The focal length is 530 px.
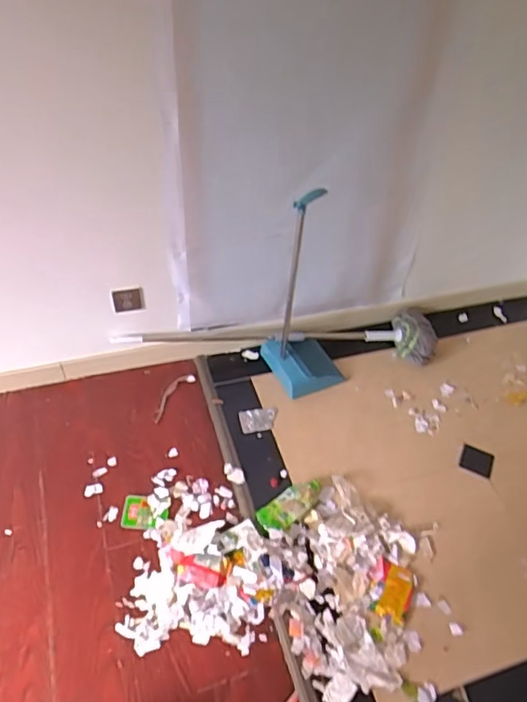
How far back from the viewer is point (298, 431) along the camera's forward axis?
1.711 m

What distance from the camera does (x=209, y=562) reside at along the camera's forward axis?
4.525ft

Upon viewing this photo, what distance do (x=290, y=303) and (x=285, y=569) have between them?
818 millimetres

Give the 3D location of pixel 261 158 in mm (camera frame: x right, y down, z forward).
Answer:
(-4, -482, 1324)

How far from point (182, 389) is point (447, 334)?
1.056 meters

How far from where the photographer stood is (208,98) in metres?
1.153

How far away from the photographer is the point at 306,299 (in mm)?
1840

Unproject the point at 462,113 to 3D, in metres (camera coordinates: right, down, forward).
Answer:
(0.607, -0.725, 1.611)

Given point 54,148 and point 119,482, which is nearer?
point 54,148

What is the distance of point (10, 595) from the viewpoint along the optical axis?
4.448 ft

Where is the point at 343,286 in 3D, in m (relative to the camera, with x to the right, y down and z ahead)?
(0.279, -0.224, 1.842)

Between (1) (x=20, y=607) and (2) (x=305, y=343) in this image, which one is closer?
(1) (x=20, y=607)

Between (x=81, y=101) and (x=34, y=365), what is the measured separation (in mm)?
906

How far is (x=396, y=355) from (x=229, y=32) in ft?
4.056

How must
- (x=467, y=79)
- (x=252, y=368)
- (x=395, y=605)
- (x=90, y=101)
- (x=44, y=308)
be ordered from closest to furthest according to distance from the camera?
(x=90, y=101) < (x=395, y=605) < (x=467, y=79) < (x=44, y=308) < (x=252, y=368)

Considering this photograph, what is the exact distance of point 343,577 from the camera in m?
1.399

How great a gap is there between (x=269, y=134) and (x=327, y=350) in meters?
0.860

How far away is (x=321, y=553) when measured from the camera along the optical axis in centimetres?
144.4

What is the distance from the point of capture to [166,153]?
1338 millimetres

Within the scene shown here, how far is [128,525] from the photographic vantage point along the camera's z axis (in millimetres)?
1488

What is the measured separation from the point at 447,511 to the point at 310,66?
121.5 centimetres

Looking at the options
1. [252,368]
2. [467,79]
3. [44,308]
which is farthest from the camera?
[252,368]
